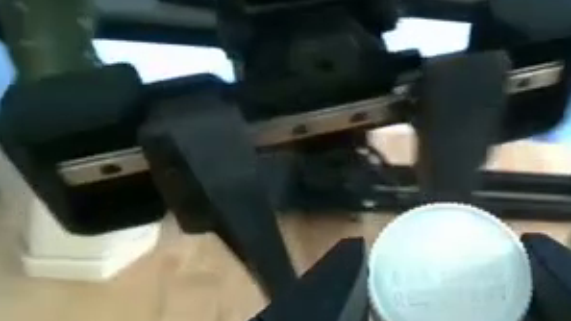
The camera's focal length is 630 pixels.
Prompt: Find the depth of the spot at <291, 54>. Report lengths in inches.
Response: 8.6 inches

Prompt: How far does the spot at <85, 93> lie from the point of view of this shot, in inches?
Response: 8.3 inches

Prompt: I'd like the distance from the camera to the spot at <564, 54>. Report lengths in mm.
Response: 211 millimetres

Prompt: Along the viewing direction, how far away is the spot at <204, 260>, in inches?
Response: 24.7 inches

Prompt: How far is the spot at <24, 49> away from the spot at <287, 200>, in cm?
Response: 31.1 centimetres

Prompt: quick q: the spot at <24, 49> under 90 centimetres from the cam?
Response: yes

